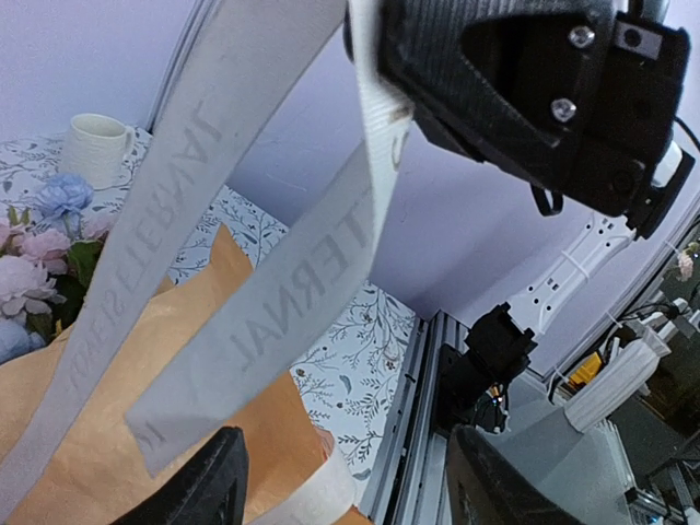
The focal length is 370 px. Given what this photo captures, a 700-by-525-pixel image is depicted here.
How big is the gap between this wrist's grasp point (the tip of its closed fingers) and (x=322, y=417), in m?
0.294

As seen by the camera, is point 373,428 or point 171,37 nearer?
point 373,428

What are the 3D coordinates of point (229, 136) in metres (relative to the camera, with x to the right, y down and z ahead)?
(-0.023, -0.024, 0.069)

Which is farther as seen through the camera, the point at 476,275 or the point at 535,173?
the point at 476,275

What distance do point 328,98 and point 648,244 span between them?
661 mm

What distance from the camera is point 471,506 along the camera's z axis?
7.4cm

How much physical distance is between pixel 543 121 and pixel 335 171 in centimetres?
61.5

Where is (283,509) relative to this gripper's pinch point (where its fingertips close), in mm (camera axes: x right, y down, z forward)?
(-27, 54, 38)

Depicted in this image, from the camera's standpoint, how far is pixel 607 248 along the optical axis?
1.227 feet

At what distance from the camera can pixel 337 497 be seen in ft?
0.467

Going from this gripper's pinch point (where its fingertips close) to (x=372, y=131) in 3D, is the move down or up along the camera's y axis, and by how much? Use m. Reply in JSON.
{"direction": "up", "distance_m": 0.071}

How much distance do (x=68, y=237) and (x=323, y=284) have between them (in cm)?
34.9

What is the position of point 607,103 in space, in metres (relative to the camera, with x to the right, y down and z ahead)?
(0.073, -0.043, 0.080)

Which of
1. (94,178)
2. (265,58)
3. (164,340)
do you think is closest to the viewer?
(265,58)

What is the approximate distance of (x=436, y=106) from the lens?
61 mm

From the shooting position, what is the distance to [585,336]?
0.634 m

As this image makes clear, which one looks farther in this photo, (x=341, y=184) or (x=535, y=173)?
(x=535, y=173)

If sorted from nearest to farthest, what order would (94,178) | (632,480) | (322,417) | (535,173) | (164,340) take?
(535,173) < (164,340) < (322,417) < (94,178) < (632,480)

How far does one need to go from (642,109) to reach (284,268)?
10.4cm

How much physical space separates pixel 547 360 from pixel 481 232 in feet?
1.019

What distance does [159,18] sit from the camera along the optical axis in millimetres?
551

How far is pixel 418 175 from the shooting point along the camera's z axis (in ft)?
2.084

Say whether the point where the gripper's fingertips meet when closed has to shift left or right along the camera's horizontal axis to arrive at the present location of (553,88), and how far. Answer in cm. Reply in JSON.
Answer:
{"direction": "right", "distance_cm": 5.3}

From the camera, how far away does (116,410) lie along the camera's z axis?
0.567 feet

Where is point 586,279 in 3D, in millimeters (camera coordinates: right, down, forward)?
(292, 26, 390)

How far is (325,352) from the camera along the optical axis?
450mm

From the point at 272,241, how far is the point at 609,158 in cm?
55.1
